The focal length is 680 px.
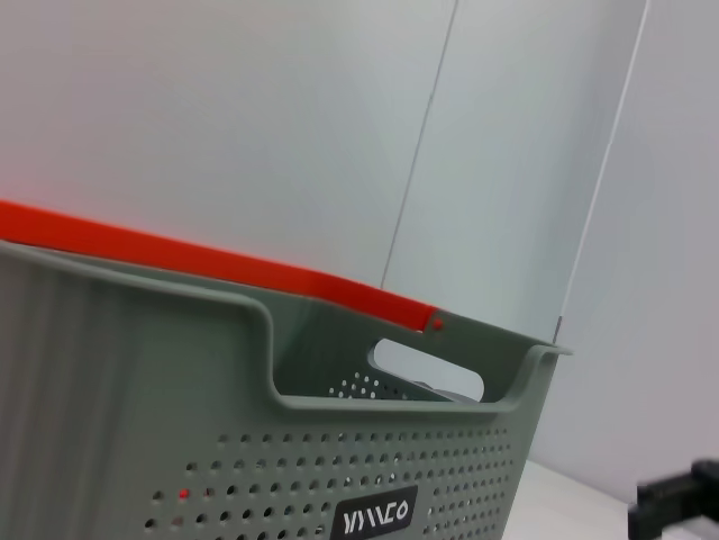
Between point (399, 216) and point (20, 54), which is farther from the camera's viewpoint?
point (399, 216)

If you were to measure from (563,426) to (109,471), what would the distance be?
0.815 meters

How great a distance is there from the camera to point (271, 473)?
0.893 ft

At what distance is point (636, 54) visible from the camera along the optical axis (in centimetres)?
93.8

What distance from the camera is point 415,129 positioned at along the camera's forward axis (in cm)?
66.4

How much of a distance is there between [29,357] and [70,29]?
0.282 meters

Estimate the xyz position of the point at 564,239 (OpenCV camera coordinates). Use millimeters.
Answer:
(283, -47, 917)

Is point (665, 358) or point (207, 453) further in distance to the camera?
point (665, 358)

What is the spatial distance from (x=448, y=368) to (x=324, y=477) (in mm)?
542

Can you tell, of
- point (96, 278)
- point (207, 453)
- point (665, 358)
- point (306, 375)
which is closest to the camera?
point (96, 278)

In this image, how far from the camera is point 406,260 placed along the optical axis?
2.292 feet

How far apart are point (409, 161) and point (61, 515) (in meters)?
0.504

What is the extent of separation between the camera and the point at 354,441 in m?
0.300

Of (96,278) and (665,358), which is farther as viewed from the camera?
(665,358)

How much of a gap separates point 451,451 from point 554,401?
644mm

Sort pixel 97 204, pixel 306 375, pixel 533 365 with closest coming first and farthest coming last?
pixel 533 365, pixel 97 204, pixel 306 375

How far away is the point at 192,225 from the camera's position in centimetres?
51.8

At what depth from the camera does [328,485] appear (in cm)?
29.6

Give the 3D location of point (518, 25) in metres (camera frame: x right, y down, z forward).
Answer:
(0.178, -0.268, 0.740)

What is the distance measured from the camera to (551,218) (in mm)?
880

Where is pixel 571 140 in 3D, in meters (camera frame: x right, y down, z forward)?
(0.276, -0.170, 0.869)

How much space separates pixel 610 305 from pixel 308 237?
0.506 m

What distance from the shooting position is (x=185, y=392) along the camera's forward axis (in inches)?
9.36
